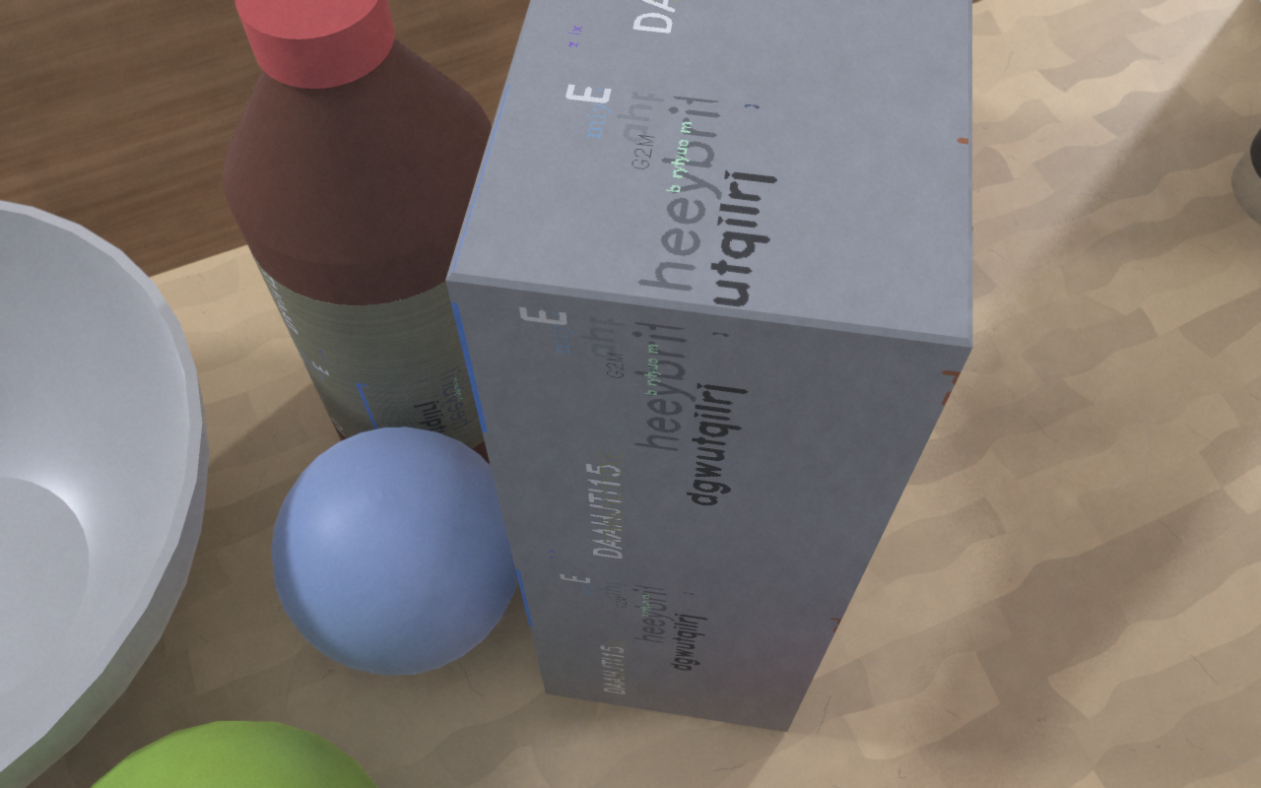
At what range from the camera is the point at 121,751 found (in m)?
0.305

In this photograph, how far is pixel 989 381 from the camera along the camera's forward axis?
0.366 meters

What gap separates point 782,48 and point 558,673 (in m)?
0.184

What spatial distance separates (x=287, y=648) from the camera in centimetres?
32.0

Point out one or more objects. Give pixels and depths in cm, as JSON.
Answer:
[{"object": "bottle", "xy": [359, 210], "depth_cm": 24.5}]

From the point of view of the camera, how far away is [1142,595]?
32.8cm

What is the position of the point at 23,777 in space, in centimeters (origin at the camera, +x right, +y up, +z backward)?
(-13.5, -8.5, -24.5)

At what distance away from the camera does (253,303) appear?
38.3 cm

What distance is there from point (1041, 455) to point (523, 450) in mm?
225

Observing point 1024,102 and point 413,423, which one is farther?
point 1024,102

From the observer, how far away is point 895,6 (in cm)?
17.1

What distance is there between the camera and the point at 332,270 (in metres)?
0.253

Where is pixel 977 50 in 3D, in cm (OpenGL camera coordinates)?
(14.1, 14.0, -44.7)

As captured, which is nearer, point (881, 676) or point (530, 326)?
point (530, 326)

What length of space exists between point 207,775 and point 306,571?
0.177 feet

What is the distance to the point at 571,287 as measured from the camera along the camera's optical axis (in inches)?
5.65

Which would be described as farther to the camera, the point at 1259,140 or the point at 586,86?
the point at 1259,140

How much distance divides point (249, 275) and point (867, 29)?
0.280 m
